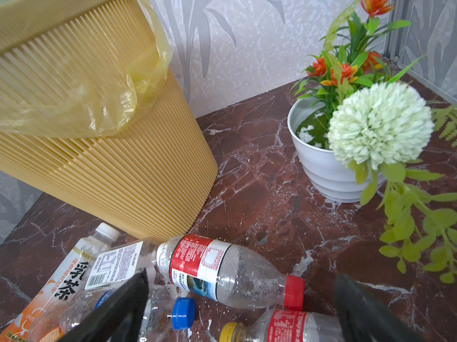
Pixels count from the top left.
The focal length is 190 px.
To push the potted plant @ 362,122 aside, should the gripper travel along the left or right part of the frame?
Right.

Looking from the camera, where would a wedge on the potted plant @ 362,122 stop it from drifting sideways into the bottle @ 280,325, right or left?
Left.

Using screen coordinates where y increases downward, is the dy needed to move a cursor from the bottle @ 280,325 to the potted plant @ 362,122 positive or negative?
Negative.

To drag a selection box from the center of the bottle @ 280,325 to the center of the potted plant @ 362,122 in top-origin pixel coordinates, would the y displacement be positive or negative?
Negative.

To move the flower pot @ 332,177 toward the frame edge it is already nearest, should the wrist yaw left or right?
Left.

